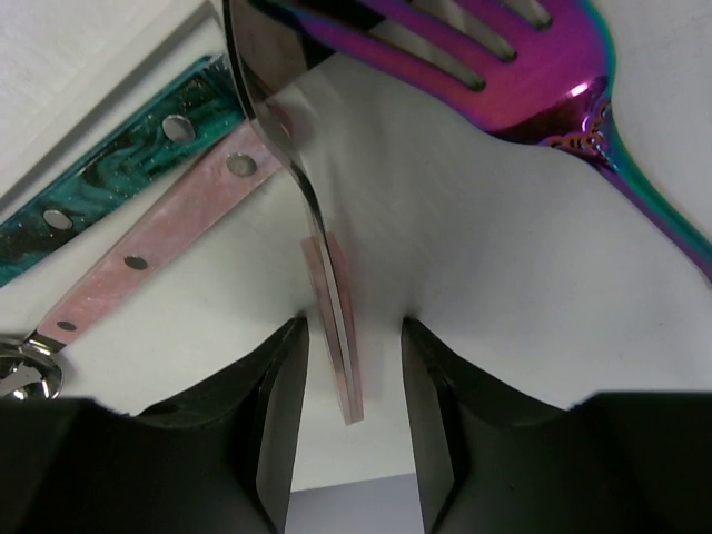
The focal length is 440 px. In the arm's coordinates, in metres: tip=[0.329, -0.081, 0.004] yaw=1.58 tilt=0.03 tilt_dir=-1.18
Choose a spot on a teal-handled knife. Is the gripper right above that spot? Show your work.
Teal-handled knife: pixel (194, 111)
Going straight down, the gripper lands at: (352, 326)
Offset right in the image: about -0.029 m
Offset up in the image: about 0.082 m
Image right, in the arm's axes = (cos(yaw), sin(yaw)) = (cos(1.58), sin(1.58)) = (-0.009, 1.000)
Image up, in the arm's axes = (-sin(yaw), cos(yaw)) = (-1.000, -0.009)
Move = offset right * image right + offset up * image up = -0.029 * (-0.009, 1.000) + 0.082 * (-1.000, -0.009) = (-0.082, -0.030) m
New position = tip + move = (0.329, -0.081) + (-0.082, -0.030) = (0.247, -0.111) m
Length of the move = sqrt((-0.082)^2 + (-0.030)^2) = 0.087 m
Lined up (within 0.02 m)? 0.087 >= 0.02, so no
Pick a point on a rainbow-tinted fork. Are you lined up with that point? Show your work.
Rainbow-tinted fork: pixel (542, 95)
Going straight down, the gripper lands at: (352, 326)
Offset right in the image: about 0.037 m
Offset up in the image: about 0.086 m
Image right, in the arm's axes = (cos(yaw), sin(yaw)) = (cos(1.58), sin(1.58)) = (-0.009, 1.000)
Image up, in the arm's axes = (-sin(yaw), cos(yaw)) = (-1.000, -0.009)
Move = offset right * image right + offset up * image up = 0.037 * (-0.009, 1.000) + 0.086 * (-1.000, -0.009) = (-0.086, 0.036) m
New position = tip + move = (0.329, -0.081) + (-0.086, 0.036) = (0.243, -0.045) m
Length of the move = sqrt((-0.086)^2 + 0.036^2) = 0.093 m
Lined up (within 0.02 m)? 0.093 >= 0.02, so no
